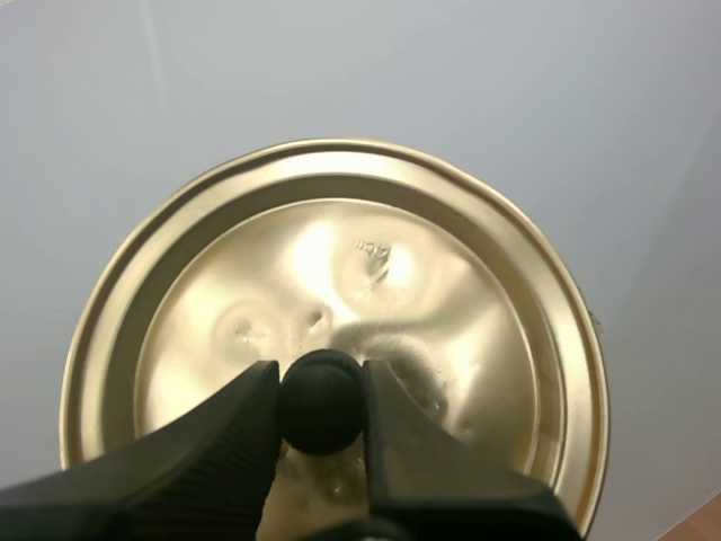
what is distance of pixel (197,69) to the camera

Approx. 14.1 inches.

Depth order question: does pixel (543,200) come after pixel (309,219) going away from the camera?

Yes.

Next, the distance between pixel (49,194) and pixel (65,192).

Approx. 0.5 inches.

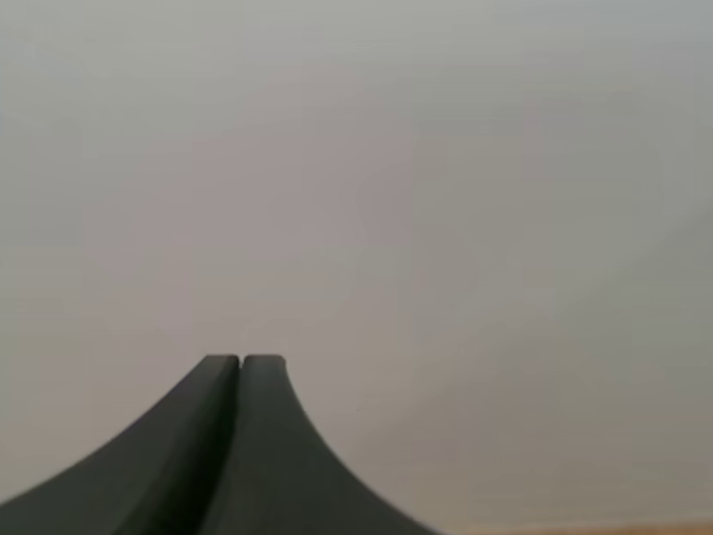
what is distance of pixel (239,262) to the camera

Approx. 18.5 inches.

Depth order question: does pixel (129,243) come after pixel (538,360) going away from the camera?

No.

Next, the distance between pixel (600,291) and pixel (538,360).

Approx. 2.8 inches.

